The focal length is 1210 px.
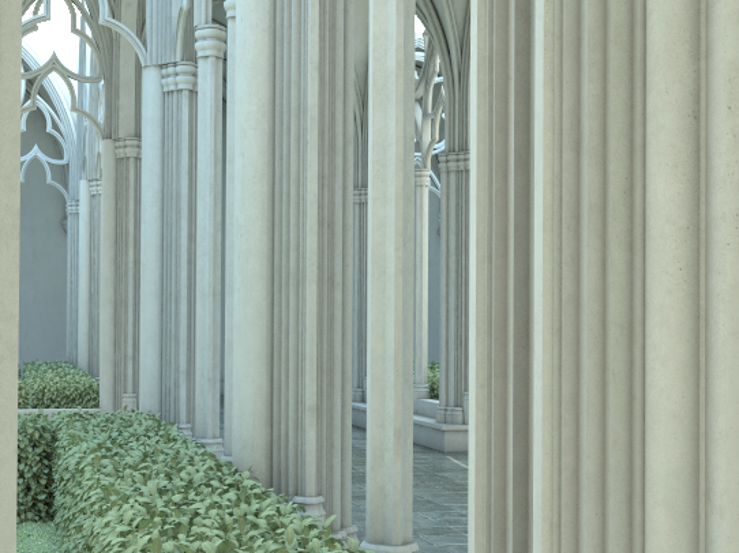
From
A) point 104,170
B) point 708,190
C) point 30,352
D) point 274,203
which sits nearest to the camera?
point 708,190

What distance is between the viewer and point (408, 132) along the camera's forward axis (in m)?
5.12

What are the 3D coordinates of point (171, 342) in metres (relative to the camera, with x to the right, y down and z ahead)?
(-1.80, 0.60, 10.84)

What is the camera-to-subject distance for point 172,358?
1081 centimetres

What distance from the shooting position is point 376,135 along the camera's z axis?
509 centimetres

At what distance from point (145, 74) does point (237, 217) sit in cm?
490

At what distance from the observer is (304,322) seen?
6.38 m

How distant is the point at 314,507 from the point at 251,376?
2.54 feet

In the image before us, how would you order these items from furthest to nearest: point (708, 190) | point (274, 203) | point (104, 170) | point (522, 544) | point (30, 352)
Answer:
point (30, 352) → point (104, 170) → point (274, 203) → point (522, 544) → point (708, 190)

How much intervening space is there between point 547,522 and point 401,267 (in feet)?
7.41

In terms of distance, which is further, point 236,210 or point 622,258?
point 236,210

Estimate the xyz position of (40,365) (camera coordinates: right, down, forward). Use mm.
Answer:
(-5998, 1626, 21625)

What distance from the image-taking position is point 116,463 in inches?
256

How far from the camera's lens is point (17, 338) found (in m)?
2.54

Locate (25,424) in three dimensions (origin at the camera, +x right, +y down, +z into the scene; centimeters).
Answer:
(-280, 120, 964)

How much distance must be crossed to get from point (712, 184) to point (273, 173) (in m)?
4.02

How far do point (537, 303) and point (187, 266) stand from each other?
26.8ft

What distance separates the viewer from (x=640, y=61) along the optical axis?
2842mm

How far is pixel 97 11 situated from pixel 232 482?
10.9 m

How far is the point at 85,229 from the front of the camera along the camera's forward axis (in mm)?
19760

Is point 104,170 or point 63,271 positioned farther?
point 63,271

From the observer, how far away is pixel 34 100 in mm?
15279

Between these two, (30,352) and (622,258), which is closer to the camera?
(622,258)
